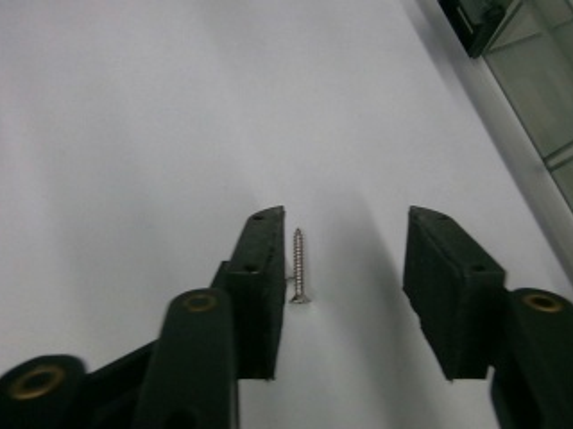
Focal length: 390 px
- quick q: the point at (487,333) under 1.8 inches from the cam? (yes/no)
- No.
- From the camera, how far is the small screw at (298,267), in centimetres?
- Roughly 12.5 centimetres from the viewpoint.
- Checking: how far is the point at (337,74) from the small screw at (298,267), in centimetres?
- Around 7.2 centimetres.
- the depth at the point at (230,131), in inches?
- I'd estimate 5.4 inches.
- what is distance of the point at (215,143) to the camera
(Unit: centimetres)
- I'd say 13.7 centimetres.
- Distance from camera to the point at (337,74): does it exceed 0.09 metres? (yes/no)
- Yes.
